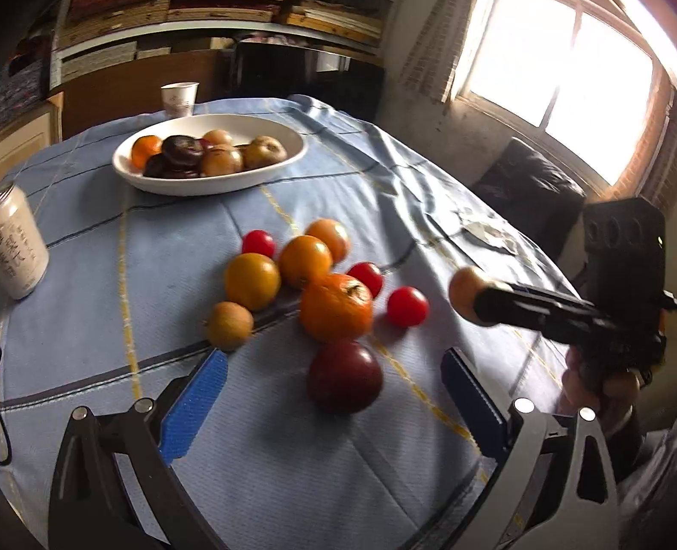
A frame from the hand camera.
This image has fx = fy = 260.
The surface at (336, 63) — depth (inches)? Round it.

Approximately 44 in

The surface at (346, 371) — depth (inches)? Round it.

Approximately 5 in

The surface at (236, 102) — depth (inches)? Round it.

Approximately 20 in

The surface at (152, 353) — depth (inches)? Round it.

Approximately 5 in

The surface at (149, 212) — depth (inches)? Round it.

Approximately 8 in

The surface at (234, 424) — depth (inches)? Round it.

Approximately 5 in

